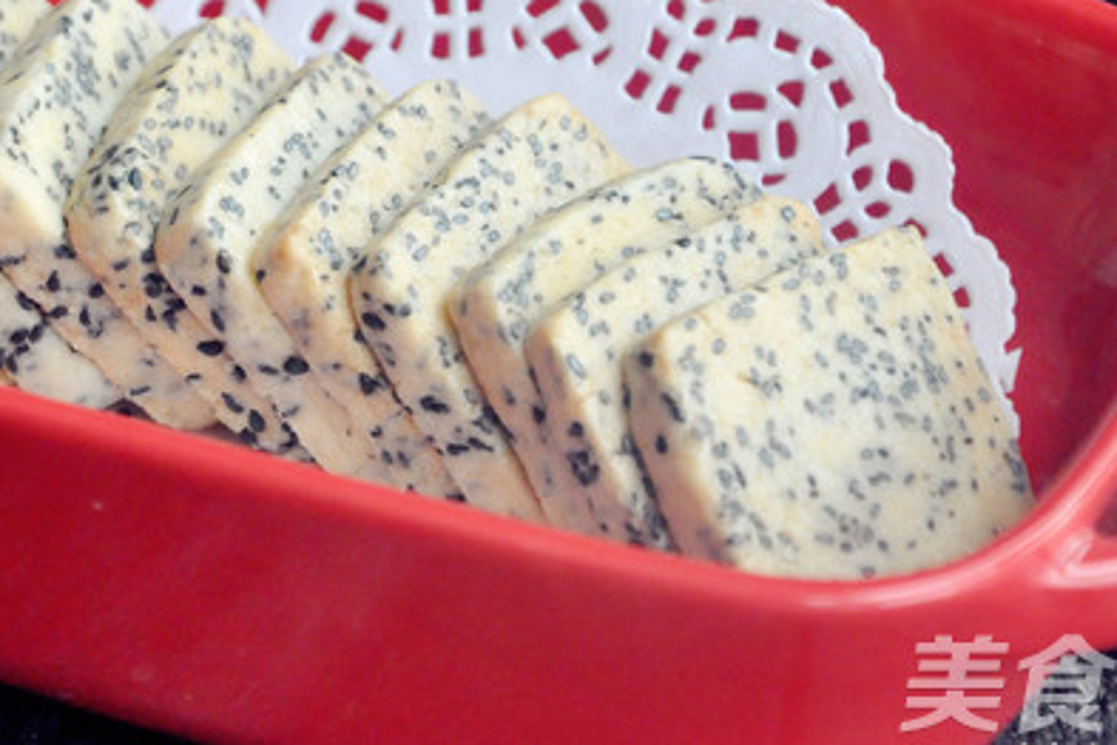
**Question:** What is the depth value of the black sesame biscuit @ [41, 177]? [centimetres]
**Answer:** It's roughly 32.5 centimetres from the lens.

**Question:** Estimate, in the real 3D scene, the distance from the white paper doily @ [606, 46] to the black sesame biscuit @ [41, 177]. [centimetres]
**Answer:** Straight line: 8.3 centimetres.

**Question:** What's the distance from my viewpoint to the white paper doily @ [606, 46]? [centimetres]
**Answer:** The depth is 37.1 centimetres.

